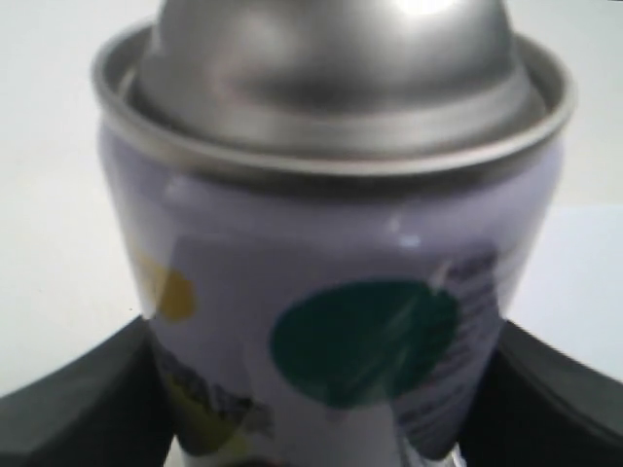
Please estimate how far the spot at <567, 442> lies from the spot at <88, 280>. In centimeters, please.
Roughly 17.1 cm
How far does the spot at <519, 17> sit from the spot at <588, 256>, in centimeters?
Roughly 29.2 cm
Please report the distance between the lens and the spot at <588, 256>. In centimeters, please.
Roughly 23.1 cm
